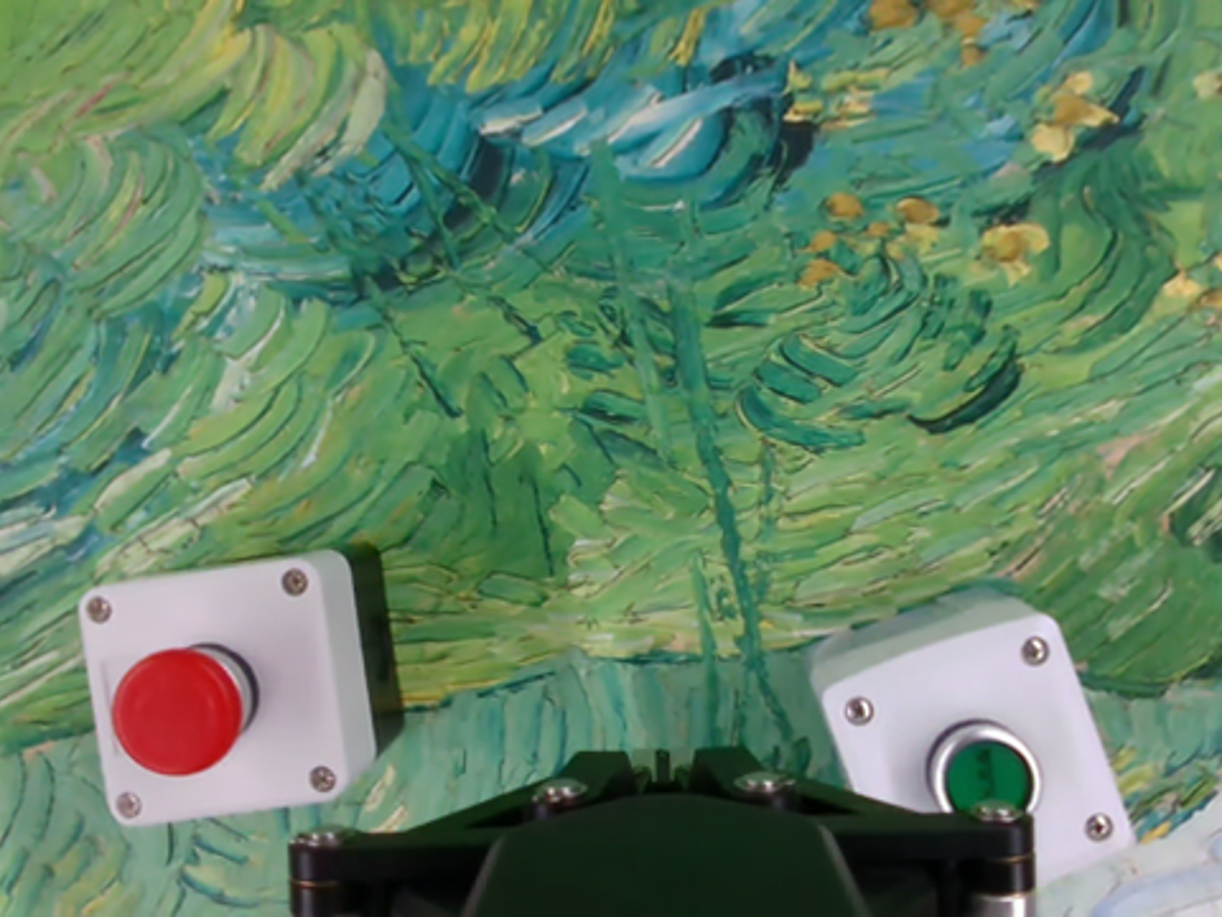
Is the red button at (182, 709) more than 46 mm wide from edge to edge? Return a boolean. False
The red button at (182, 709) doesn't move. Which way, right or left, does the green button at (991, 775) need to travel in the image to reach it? Left
